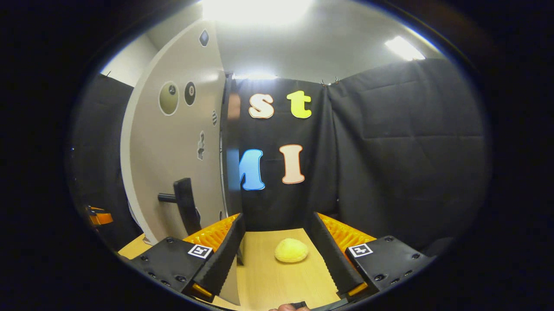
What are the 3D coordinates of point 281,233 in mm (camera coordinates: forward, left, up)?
(761, -28, -538)

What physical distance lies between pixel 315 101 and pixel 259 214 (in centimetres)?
100.8

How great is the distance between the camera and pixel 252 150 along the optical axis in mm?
813

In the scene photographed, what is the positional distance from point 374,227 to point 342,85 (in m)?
1.15

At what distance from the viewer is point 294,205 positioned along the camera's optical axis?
886mm

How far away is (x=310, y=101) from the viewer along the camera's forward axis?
95.2cm

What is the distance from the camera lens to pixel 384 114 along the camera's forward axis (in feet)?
1.94

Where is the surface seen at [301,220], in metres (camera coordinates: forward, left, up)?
(0.900, -0.169, -0.507)

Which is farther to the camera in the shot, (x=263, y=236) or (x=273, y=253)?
(x=263, y=236)

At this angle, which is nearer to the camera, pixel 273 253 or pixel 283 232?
pixel 273 253

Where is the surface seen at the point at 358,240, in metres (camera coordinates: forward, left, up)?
(0.075, -0.062, -0.071)

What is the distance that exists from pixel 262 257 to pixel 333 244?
61.7 centimetres

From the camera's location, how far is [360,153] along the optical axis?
2.430ft

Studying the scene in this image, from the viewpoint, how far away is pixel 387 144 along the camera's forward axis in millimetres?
590

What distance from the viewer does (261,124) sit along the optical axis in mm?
858

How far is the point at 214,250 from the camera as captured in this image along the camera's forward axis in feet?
0.23

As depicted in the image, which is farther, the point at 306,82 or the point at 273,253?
the point at 306,82

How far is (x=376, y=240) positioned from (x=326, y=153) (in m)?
0.90

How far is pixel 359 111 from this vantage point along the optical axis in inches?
29.24

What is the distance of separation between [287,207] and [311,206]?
0.18 meters

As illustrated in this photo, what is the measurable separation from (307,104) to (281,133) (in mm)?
340
